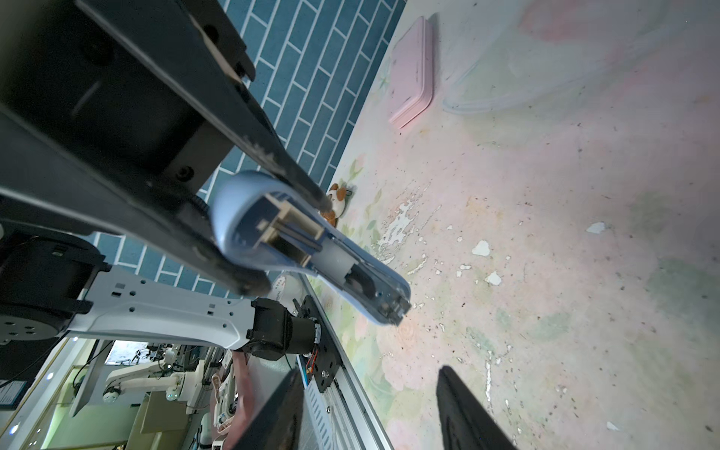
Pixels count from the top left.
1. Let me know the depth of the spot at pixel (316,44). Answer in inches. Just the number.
24.2
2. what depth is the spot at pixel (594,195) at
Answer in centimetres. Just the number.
22.1
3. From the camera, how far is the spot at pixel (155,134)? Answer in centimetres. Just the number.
8.7
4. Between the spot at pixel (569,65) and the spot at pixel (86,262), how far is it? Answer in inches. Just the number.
21.9
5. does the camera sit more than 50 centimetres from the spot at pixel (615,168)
no
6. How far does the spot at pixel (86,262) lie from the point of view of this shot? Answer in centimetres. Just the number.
27.6
